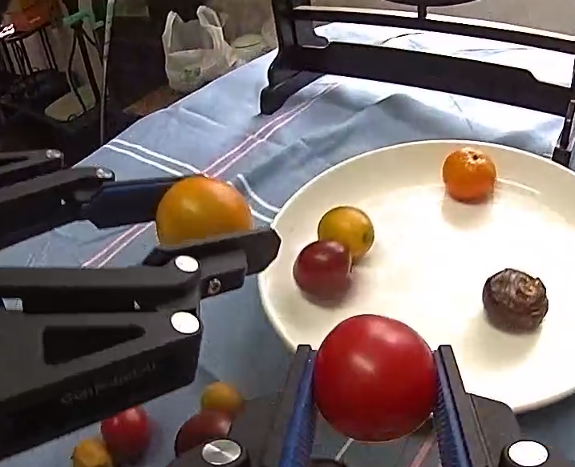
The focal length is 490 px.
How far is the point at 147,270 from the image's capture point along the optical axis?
13.6 cm

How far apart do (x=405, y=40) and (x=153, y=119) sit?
369 millimetres

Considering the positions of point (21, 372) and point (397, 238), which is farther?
point (397, 238)

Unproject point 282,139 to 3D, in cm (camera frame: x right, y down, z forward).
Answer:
(-0.6, -9.6, 50.5)

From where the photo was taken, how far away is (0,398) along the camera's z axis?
8.3 cm

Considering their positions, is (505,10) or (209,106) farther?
(505,10)

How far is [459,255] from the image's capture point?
33.2cm

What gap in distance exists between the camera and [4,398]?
0.084 m

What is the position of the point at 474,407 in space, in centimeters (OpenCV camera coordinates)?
(3.7, 3.6, 9.1)

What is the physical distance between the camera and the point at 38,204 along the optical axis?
16.2 centimetres

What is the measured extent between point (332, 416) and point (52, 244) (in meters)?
0.405

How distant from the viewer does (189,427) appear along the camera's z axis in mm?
236

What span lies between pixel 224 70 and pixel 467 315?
1167 mm

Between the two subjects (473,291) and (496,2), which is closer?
(473,291)

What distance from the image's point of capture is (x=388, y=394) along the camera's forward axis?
0.331ft

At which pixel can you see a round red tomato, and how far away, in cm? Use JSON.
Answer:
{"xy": [373, 375], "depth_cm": 10.2}

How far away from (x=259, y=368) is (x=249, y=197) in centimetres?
17.7

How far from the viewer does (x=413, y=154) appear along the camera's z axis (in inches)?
15.71
